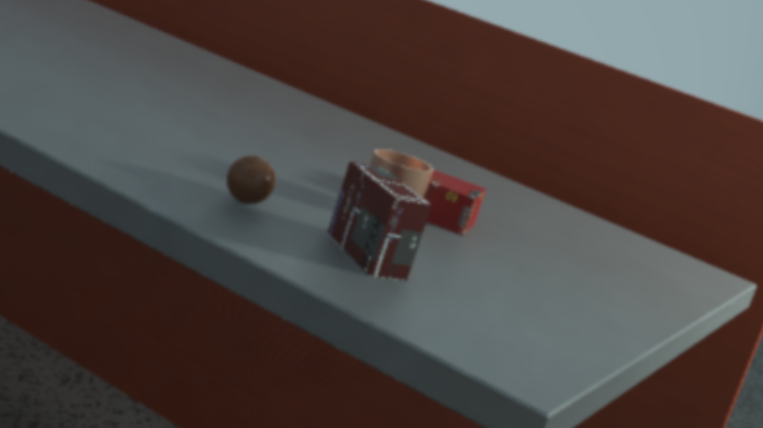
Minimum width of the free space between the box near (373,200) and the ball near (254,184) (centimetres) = 6 centimeters
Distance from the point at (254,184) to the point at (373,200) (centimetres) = 11 centimeters
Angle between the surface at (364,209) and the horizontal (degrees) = 90°
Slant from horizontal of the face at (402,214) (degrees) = 90°
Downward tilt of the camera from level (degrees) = 15°
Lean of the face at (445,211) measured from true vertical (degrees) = 0°
